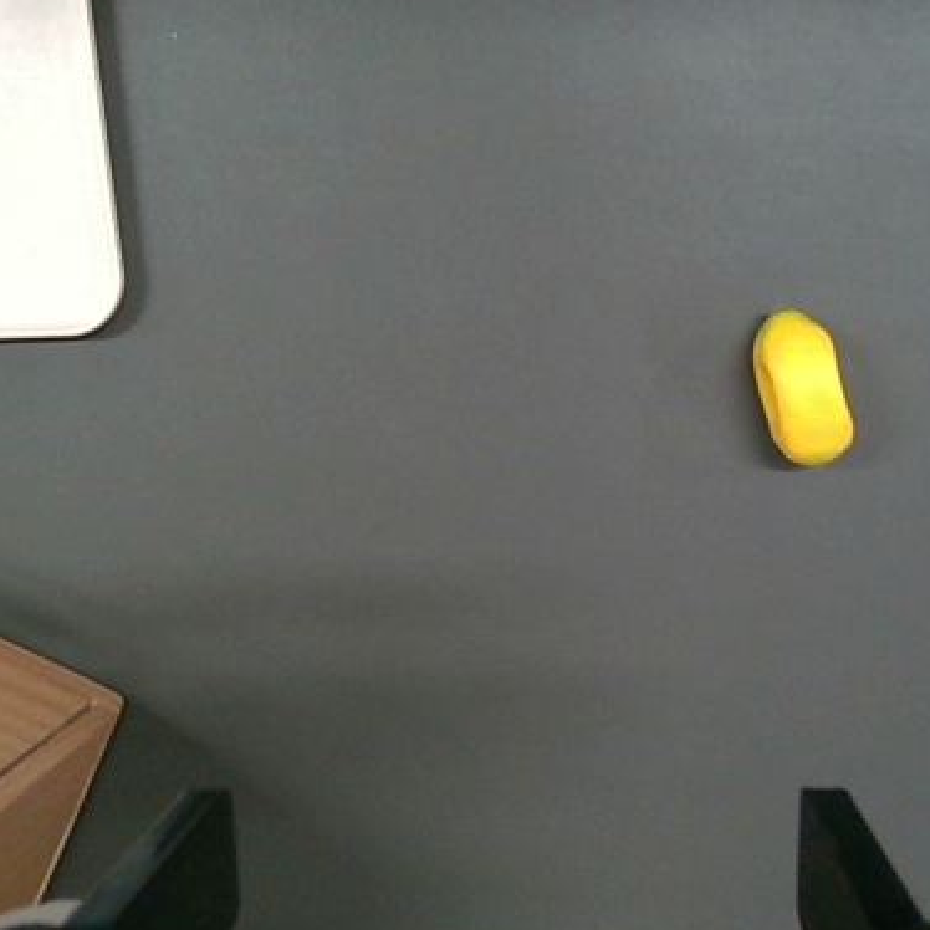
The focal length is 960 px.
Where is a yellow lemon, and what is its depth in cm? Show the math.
Position in the image: (804, 386)
Edges: (781, 309), (820, 466)
Span in pixels = sqrt((820 - 781)^2 + (466 - 309)^2) = 162 px
Real span: about 8.9 cm
Distance from the camera = focal length * real span / span in pixels = 960 * 8.9 / 162 = 52.7 cm
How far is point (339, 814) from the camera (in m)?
0.615
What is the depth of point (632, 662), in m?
0.591
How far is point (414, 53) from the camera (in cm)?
50.9
